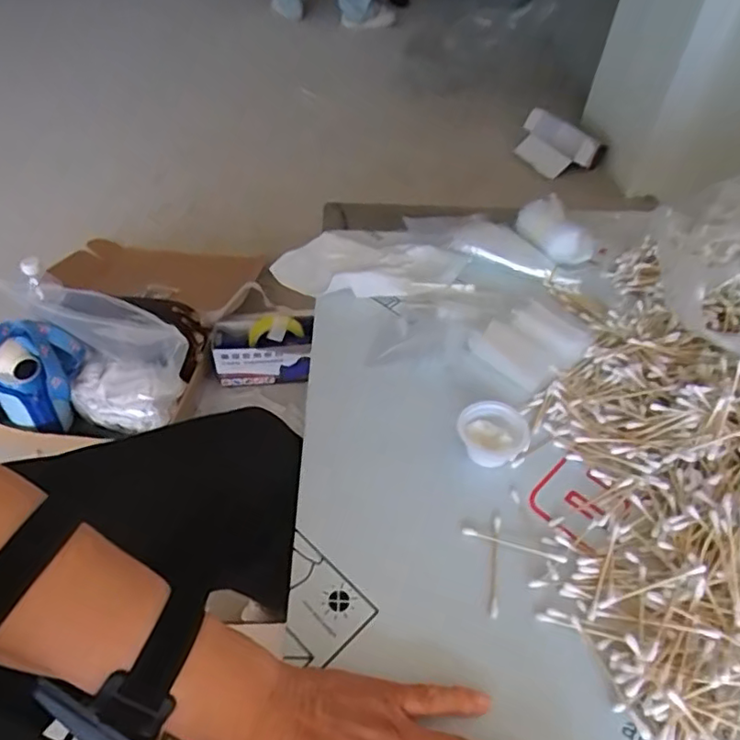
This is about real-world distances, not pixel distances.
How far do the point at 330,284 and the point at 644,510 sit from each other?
34.6cm

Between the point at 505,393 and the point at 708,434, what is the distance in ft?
0.503

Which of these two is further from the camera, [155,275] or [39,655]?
[155,275]

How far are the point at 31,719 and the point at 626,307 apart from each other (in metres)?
0.561

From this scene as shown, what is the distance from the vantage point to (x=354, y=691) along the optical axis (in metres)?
0.329

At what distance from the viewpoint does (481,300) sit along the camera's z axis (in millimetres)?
576

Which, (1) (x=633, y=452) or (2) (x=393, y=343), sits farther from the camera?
(2) (x=393, y=343)

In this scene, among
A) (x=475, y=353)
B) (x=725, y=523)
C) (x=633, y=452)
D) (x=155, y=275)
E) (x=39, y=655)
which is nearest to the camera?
(x=39, y=655)

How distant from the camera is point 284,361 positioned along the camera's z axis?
3.514 feet

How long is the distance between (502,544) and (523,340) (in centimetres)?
19.9

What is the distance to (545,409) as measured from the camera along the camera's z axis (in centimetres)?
49.4

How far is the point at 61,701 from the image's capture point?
0.306 meters

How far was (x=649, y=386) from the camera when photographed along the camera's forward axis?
1.620 ft

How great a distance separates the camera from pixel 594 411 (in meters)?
0.484

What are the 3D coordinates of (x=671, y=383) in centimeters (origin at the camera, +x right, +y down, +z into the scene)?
(25.4, 1.1, 49.2)

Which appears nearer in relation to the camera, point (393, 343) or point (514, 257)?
point (393, 343)

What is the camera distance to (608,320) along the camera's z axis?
0.556 metres

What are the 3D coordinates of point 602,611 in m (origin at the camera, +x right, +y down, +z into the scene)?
(0.151, 0.156, 0.379)

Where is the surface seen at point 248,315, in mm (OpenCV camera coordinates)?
(-240, -108, 1153)

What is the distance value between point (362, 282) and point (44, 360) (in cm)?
56.1

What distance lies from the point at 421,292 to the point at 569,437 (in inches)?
8.03

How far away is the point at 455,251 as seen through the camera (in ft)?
2.062

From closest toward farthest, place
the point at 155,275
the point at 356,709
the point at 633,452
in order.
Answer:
the point at 356,709 → the point at 633,452 → the point at 155,275
